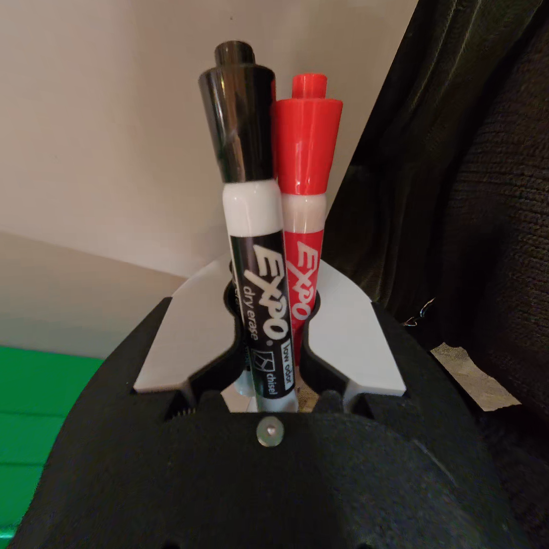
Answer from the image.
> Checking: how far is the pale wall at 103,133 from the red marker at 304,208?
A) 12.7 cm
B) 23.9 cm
A
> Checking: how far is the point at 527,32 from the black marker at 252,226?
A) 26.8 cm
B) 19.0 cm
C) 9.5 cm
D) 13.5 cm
A
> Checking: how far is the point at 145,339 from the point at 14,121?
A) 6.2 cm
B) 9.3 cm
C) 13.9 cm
C
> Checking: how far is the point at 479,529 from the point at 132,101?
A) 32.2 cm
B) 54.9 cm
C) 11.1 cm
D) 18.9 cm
D
